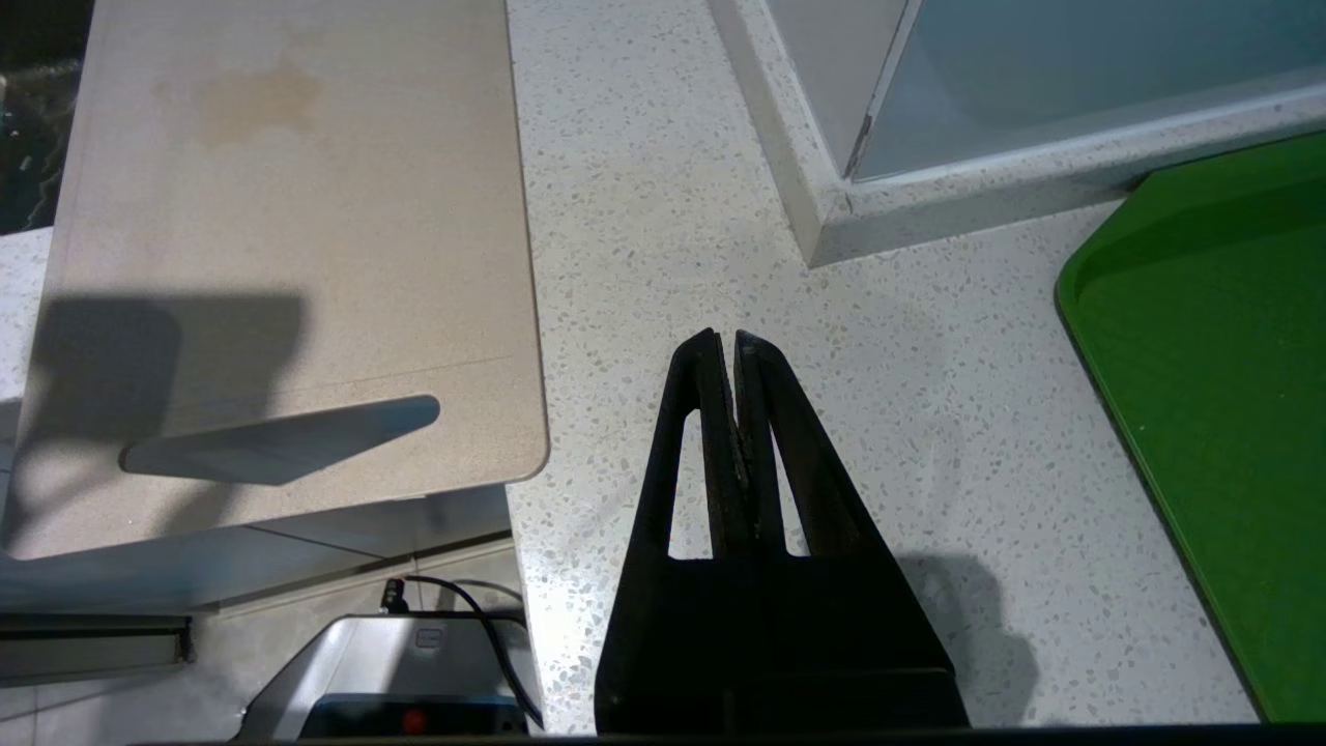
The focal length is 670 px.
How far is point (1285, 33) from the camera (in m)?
0.31
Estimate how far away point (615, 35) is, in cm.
43.4
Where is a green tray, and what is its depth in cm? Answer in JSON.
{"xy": [1213, 395], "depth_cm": 34.9}
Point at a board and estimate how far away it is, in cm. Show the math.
Position in the image: (279, 237)
Edge pixels: (45, 282), (527, 234)
Size in the image = √((527 - 45)² + (282 - 234)²) = 484 px
Actual size ≈ 27.0 cm
Distance from the camera = focal length · actual size / size in the image = 670 · 27.0 / 484 = 37.4 cm
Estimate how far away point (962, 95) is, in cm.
29.2
